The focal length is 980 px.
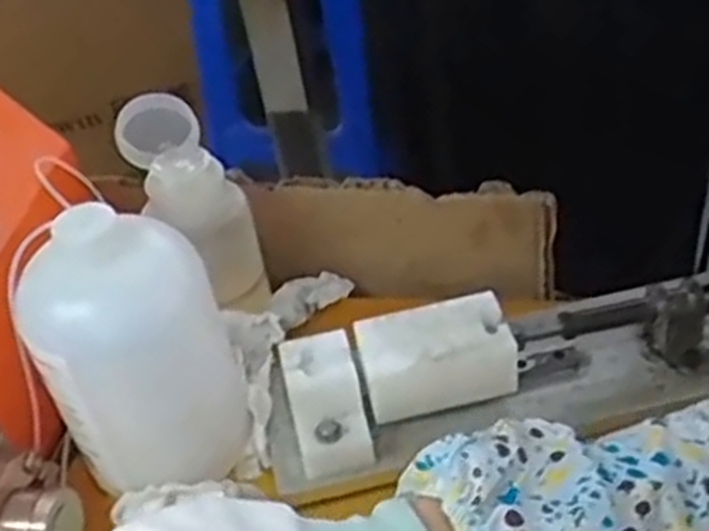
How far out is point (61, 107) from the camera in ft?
6.34

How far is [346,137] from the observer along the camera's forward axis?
169.8cm

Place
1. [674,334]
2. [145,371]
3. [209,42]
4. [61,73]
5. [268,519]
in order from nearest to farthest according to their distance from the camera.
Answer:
[268,519], [145,371], [674,334], [209,42], [61,73]

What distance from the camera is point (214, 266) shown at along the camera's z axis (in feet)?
1.73

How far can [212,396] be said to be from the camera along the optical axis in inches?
17.53

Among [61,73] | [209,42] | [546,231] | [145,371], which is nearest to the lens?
[145,371]

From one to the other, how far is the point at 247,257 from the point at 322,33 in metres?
1.13

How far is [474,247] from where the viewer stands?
547 mm

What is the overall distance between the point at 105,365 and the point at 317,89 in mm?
1301

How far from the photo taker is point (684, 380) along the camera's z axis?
467mm

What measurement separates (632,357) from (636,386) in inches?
0.69

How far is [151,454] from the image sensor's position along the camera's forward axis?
17.09 inches

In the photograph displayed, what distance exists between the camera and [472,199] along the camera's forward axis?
53.0cm

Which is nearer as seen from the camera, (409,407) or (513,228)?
(409,407)

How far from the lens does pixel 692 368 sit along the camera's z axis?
1.537 feet

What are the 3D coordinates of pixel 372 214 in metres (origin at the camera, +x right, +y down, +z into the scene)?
(0.010, -0.029, 0.551)

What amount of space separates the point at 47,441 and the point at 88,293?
0.285 ft

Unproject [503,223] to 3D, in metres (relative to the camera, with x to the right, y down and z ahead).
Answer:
(0.082, -0.023, 0.532)

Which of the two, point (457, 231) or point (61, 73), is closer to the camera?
point (457, 231)

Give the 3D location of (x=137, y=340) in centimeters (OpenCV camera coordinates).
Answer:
(-9.1, 3.1, 41.6)

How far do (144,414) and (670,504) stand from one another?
22.1cm

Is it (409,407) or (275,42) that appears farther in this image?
(275,42)

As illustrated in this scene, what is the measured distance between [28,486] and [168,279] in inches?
4.37
